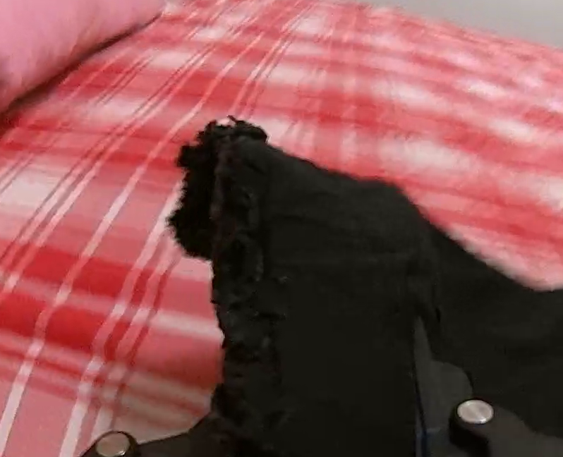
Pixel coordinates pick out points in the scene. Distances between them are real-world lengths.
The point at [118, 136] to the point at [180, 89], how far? Taking depth into account, the point at [118, 136] and the point at [180, 89] are 129 mm apart.
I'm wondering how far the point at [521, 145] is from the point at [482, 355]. Going straight from the point at [482, 355] to the point at [521, 145] covers 383 mm.
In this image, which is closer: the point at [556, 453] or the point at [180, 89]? The point at [556, 453] and the point at [180, 89] differ in depth, and the closer of them is the point at [556, 453].
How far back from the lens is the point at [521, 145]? The estimated depth of the point at [521, 145] from the camera is 480 mm.
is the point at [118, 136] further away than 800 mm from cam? No.
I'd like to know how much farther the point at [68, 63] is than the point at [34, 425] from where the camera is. The distance from the camera to the point at [68, 63] exceeds that to the point at [34, 425] by 304 mm.
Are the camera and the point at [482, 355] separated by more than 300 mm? No.
